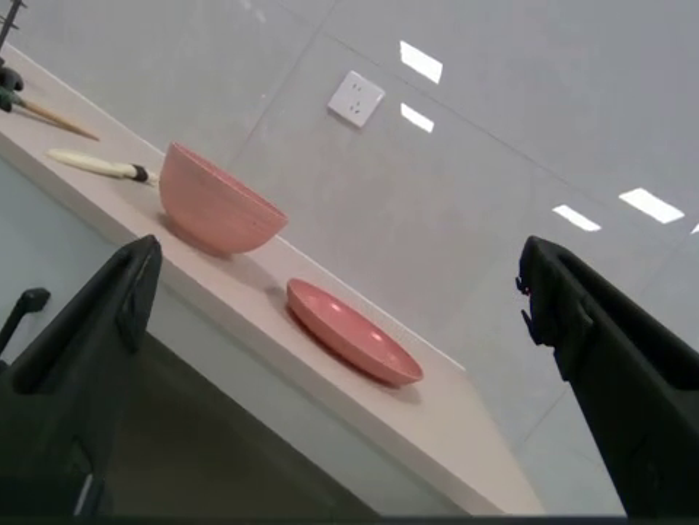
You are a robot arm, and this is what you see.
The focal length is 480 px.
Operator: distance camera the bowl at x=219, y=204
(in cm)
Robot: It's about 42.9cm away.
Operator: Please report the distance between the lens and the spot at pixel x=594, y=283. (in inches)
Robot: Roughly 4.0in.
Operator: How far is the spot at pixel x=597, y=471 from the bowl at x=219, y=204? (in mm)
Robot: Somewhere around 850mm.
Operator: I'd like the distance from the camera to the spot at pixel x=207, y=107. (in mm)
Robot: About 992mm.
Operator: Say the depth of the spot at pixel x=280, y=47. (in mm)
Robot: Close to 956mm.
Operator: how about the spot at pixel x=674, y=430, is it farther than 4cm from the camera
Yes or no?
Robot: yes
